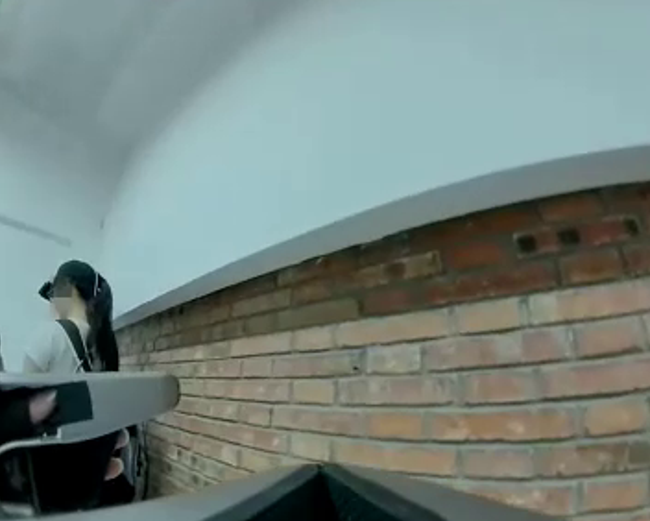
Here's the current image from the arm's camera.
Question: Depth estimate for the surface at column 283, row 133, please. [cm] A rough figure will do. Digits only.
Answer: 69

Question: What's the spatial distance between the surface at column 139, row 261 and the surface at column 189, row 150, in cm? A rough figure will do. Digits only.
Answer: 49

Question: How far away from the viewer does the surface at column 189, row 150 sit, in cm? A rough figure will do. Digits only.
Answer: 110

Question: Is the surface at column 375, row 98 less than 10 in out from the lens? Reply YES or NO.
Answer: NO

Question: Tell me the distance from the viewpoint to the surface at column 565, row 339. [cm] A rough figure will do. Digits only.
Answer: 33

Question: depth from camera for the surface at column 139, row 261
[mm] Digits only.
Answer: 1019

